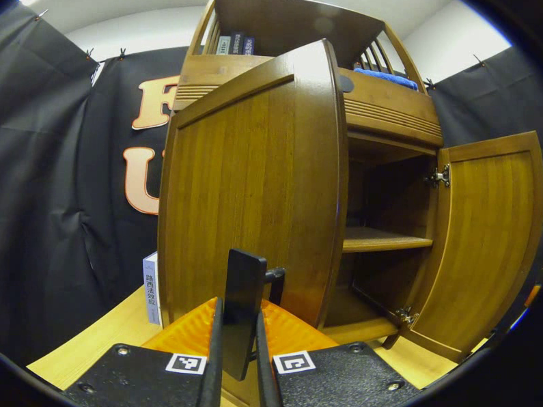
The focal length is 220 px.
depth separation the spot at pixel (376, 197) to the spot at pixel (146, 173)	118 mm.
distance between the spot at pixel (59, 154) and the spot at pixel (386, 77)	1109 mm.
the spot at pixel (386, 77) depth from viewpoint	355 mm.
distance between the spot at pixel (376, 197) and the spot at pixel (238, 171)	569 mm.
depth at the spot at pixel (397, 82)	353 mm.
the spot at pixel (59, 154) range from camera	536 mm.
